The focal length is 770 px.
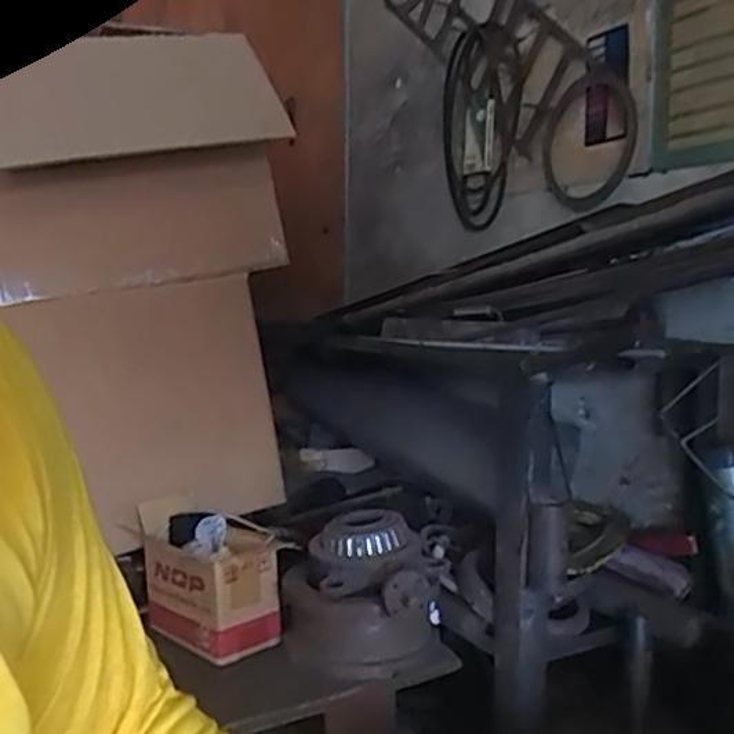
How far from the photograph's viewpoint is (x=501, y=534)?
103.4cm

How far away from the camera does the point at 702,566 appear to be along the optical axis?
3.851ft

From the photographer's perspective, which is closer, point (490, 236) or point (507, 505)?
point (507, 505)

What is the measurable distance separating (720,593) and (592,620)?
191mm

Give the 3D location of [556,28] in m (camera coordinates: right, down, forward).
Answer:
(0.337, -0.601, 1.371)

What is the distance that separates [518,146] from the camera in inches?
59.29

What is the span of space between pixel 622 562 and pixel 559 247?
513 mm

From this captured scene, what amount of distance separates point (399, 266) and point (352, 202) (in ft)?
0.874

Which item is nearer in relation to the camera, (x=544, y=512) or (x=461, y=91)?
(x=544, y=512)

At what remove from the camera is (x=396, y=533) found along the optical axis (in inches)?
42.50

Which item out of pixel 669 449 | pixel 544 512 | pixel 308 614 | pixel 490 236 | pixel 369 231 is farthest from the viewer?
pixel 369 231

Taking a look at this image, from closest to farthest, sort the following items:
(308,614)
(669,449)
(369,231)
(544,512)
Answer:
(544,512)
(308,614)
(669,449)
(369,231)

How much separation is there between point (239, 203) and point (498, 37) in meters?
0.631

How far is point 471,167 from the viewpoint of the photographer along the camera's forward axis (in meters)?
1.643

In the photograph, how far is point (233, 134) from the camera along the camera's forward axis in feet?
4.280

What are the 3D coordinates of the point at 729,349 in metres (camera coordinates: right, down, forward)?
(0.499, -0.024, 1.063)

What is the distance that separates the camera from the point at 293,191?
2104 mm

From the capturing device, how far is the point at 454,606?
44.56 inches

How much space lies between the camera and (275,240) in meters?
1.351

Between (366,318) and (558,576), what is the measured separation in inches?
24.19

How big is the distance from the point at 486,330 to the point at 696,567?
490 mm

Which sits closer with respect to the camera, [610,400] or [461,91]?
[610,400]

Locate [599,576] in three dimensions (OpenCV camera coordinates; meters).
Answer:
(0.369, 0.332, 1.227)
